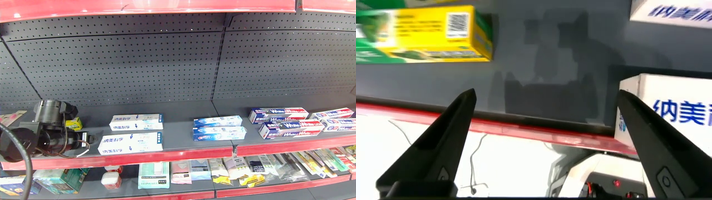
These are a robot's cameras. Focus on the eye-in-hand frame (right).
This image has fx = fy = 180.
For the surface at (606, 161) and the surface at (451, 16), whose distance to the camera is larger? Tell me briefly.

The surface at (606, 161), I'd say.

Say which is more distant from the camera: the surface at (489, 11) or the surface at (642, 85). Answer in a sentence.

The surface at (489, 11) is the more distant one.

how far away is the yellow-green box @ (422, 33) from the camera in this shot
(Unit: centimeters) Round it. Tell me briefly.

15 centimeters, roughly.

